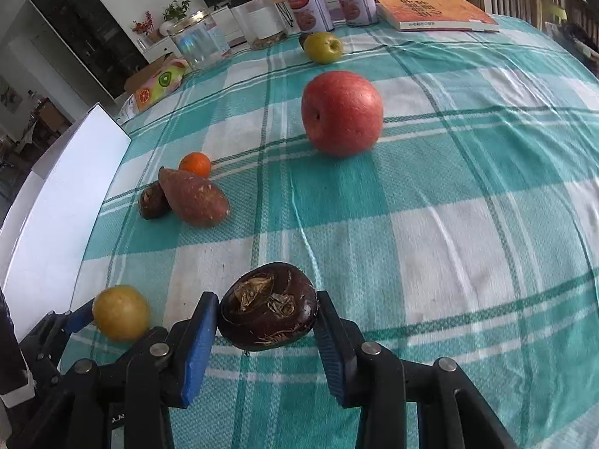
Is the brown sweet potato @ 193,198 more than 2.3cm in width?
Yes
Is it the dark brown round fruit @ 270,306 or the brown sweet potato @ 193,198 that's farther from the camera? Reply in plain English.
The brown sweet potato is deeper.
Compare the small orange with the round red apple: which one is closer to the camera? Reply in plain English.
I'd say the round red apple.
